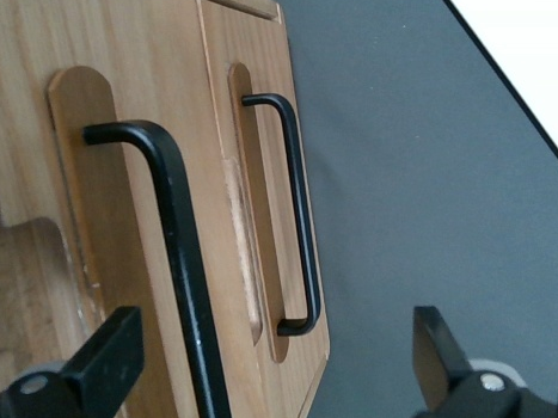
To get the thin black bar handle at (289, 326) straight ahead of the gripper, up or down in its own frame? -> down
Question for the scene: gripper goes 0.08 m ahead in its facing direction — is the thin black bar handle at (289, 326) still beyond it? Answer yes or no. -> yes
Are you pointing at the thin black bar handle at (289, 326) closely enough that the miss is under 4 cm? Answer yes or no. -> no
